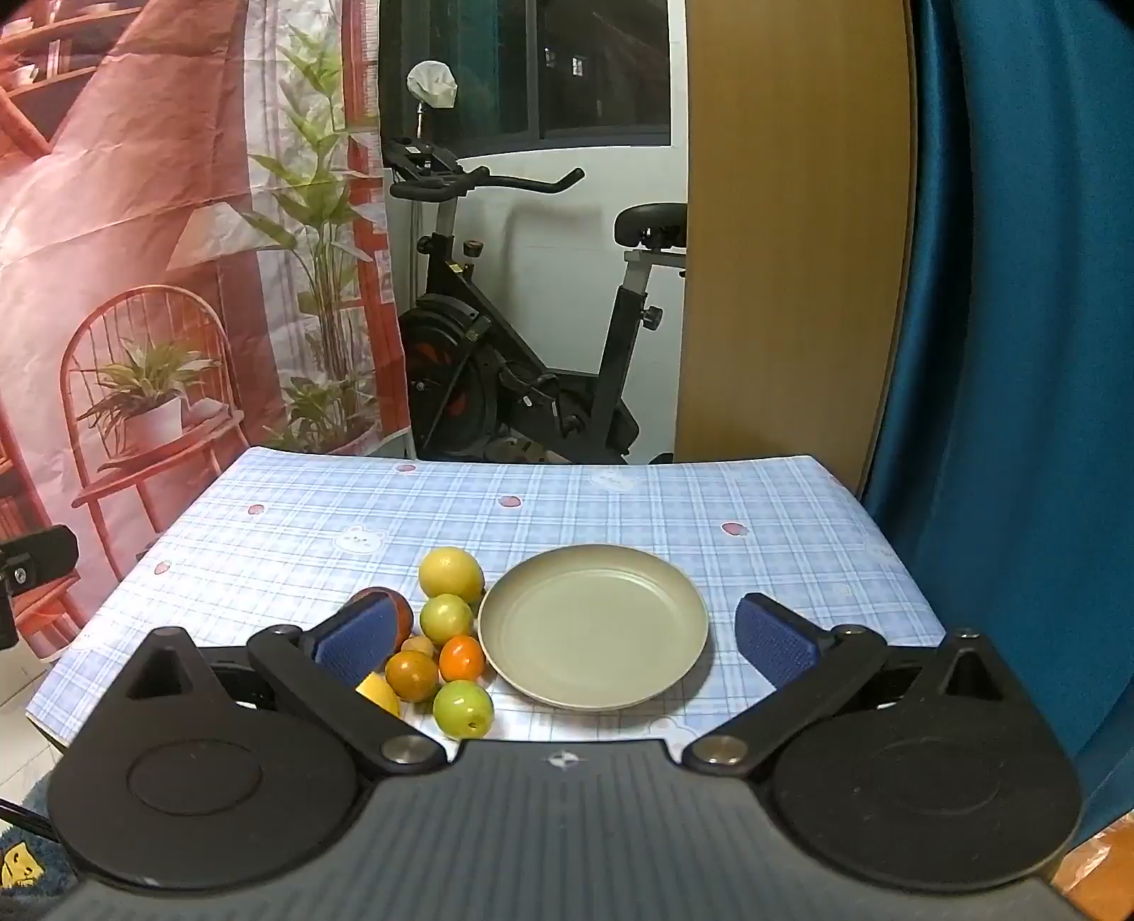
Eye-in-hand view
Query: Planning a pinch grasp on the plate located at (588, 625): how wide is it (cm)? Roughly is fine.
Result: 20
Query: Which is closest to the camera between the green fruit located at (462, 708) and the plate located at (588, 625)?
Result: green fruit
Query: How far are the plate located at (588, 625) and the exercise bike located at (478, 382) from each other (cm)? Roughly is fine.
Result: 109
